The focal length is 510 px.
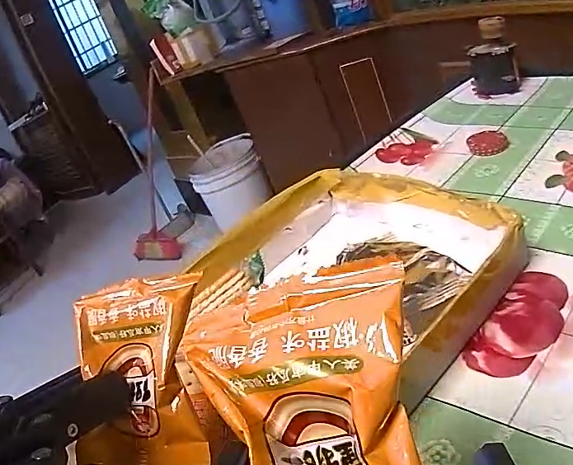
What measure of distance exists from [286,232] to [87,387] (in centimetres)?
23.7

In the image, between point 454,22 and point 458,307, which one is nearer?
point 458,307

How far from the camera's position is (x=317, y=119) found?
5.187 feet

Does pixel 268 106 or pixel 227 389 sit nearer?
pixel 227 389

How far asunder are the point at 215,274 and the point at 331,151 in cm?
130.4

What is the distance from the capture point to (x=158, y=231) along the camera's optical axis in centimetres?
252.0

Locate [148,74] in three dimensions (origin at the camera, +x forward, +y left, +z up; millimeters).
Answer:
(2184, 634, 728)

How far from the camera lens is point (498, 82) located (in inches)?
21.83

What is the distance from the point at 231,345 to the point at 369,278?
0.128 feet

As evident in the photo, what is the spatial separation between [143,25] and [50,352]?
4.784ft

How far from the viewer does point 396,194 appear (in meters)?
0.369

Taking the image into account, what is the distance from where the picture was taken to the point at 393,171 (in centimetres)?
47.3

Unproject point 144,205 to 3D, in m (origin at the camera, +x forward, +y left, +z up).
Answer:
(3.108, 0.889, 0.187)

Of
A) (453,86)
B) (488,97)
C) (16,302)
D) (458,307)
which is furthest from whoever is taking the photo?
(16,302)

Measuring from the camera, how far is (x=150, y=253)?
236.8cm

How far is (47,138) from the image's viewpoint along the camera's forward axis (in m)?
3.865

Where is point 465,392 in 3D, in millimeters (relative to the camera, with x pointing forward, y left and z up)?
(238, -91, -81)

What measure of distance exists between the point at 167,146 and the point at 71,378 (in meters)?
2.351

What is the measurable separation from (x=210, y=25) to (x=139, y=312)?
1648 mm

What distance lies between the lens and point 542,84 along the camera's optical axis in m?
0.548

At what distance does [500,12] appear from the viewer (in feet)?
3.660

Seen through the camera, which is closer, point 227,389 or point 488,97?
point 227,389

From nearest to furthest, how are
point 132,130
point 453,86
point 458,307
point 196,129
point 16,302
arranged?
1. point 458,307
2. point 453,86
3. point 196,129
4. point 16,302
5. point 132,130
